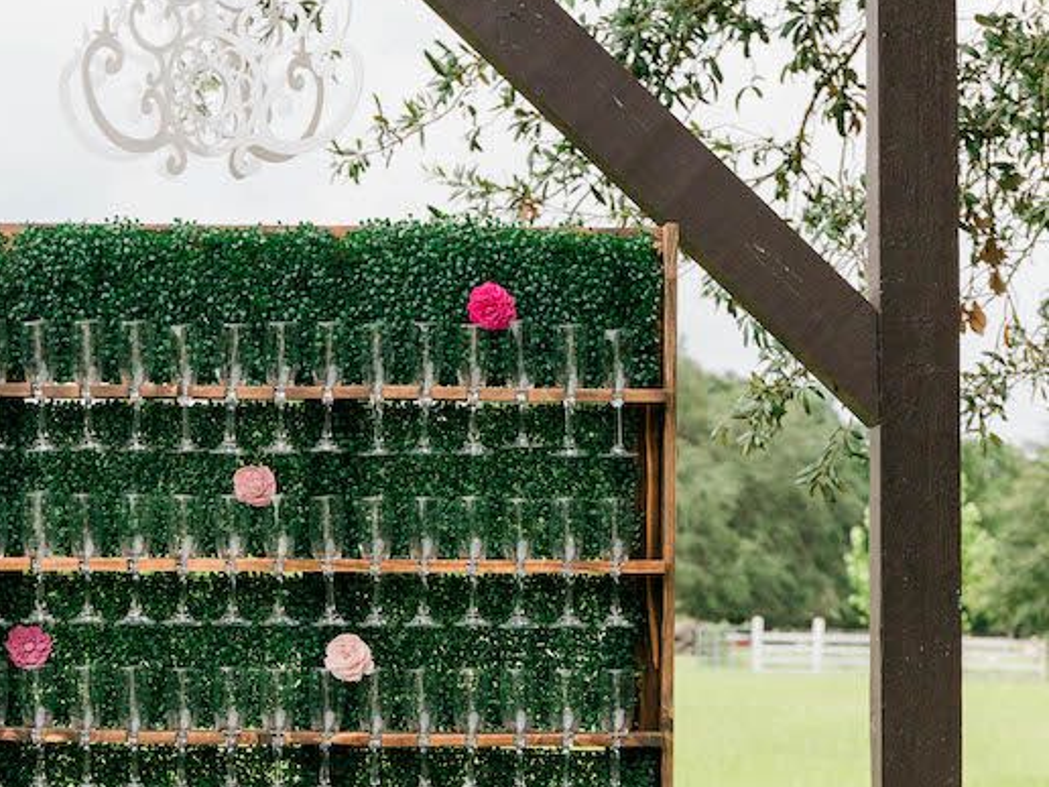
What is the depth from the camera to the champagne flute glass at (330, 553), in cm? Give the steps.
Edge pixels: (325, 495), (329, 627)
Physical span across the view ≈ 25.7 cm
Span in pixels = √((329 - 325)² + (627 - 495)²) = 132 px
Focal length ≈ 2110 px
Depth = focal length · physical span / span in pixels = 2110 · 25.7 / 132 = 410.8 cm
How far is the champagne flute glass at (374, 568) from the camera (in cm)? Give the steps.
Edge pixels: (373, 494), (376, 629)
Physical span across the view ≈ 26.4 cm
Span in pixels = √((376 - 373)² + (629 - 494)²) = 135 px
Depth = focal length · physical span / span in pixels = 2110 · 26.4 / 135 = 412.6 cm
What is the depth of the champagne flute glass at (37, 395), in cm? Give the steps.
Edge pixels: (36, 320), (42, 454)
Physical span across the view ≈ 26.3 cm
Span in pixels = √((42 - 36)² + (454 - 320)²) = 134 px
Depth = focal length · physical span / span in pixels = 2110 · 26.3 / 134 = 414.1 cm
